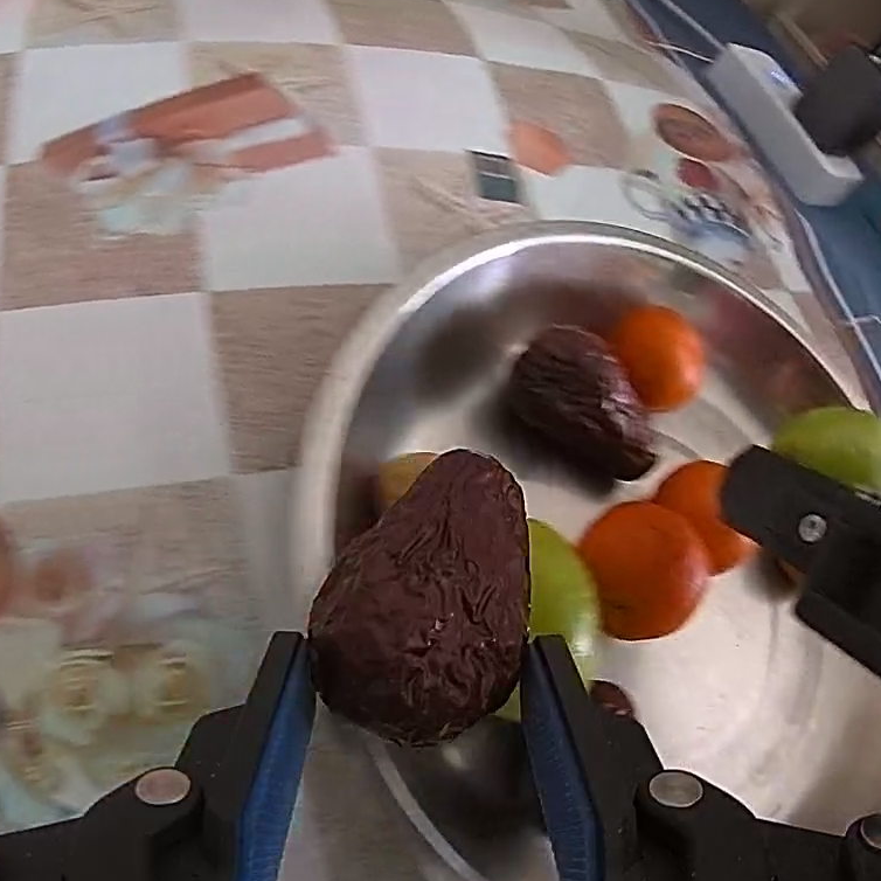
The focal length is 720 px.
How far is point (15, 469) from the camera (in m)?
0.166
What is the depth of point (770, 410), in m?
0.247
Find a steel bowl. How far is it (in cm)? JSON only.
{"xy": [750, 702], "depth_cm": 20.5}
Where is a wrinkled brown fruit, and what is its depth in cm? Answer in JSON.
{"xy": [420, 612], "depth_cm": 10.7}
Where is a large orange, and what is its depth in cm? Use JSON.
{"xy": [646, 560], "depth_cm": 17.3}
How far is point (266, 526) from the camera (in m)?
0.182
